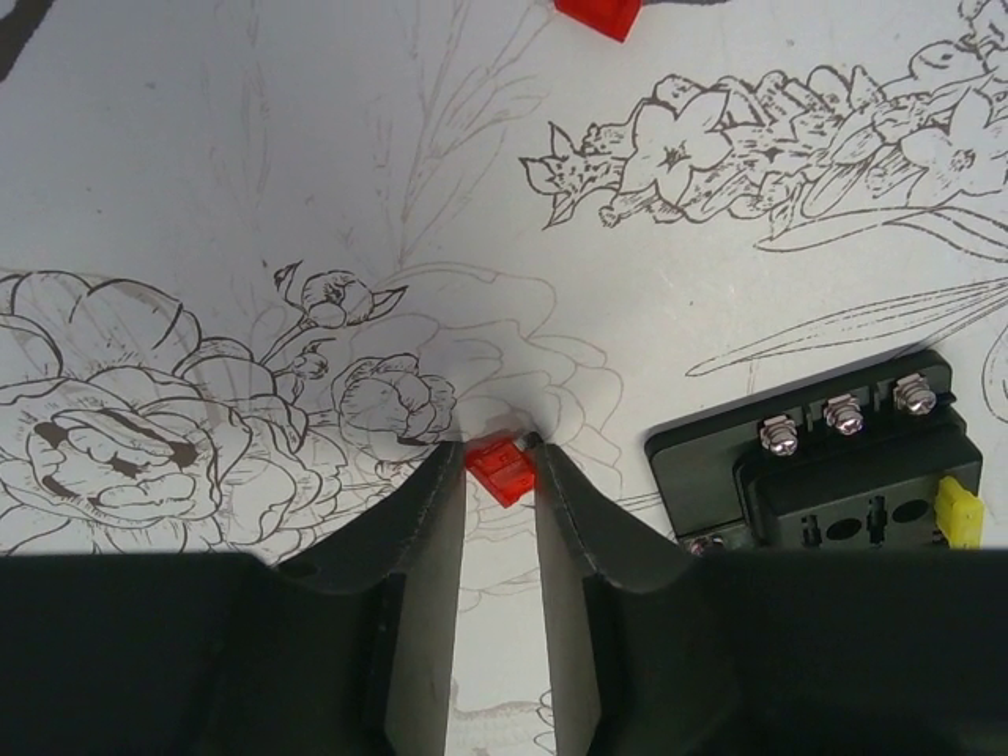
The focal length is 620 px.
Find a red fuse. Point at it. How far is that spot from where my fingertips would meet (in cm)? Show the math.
Where the fingertips would meet: pixel (478, 454), depth ≈ 15.0 cm
Red fuse: pixel (498, 463), depth ≈ 15.1 cm
Forward = object depth - fingertip depth = 15.1 - 15.0 = 0.1 cm
Right of the fingertips ≈ 0.5 cm
Down from the fingertips ≈ 0.2 cm
Distance = sqrt(forward^2 + right^2 + down^2) = sqrt(0.1^2 + 0.5^2 + 0.2^2) = 0.5 cm
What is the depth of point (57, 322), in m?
0.125
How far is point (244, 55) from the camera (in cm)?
9.7
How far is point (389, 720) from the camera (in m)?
0.073
